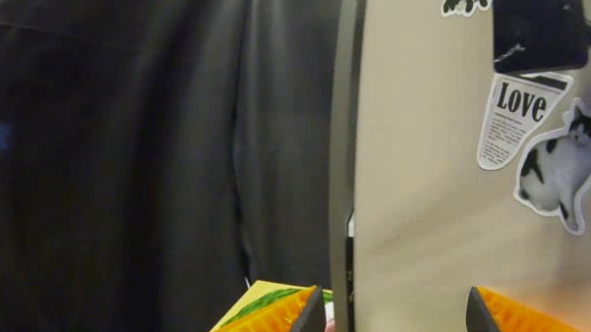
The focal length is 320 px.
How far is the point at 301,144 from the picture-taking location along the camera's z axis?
856 millimetres

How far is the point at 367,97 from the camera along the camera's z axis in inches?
10.56

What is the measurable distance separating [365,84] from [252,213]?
0.712m

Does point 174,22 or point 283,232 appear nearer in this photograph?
point 174,22

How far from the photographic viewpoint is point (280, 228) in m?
0.900

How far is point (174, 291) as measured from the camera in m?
0.720

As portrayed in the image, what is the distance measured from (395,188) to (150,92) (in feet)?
2.006

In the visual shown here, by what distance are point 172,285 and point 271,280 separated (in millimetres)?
333

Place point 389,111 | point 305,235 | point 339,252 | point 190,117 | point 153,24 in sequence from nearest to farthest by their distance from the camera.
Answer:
1. point 389,111
2. point 339,252
3. point 153,24
4. point 190,117
5. point 305,235

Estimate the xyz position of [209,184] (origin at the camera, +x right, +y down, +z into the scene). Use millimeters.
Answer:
(-234, 55, 829)

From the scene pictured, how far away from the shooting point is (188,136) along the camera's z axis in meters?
0.765

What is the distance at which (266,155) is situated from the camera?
88.4 cm

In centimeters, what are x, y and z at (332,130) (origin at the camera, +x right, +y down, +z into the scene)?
(3.5, -3.8, 29.5)

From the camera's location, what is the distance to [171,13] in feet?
2.055

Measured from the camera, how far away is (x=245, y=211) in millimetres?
919

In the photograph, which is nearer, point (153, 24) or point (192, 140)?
point (153, 24)

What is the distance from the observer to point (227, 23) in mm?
809

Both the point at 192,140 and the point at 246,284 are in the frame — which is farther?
the point at 246,284

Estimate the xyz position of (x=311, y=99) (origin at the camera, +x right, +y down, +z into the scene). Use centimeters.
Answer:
(3.7, -20.1, 83.4)

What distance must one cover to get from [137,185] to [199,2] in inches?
20.57

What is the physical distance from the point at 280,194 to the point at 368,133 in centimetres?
64.1

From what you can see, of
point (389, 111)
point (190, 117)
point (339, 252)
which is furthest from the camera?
point (190, 117)

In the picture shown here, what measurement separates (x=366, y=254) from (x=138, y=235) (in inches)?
22.08
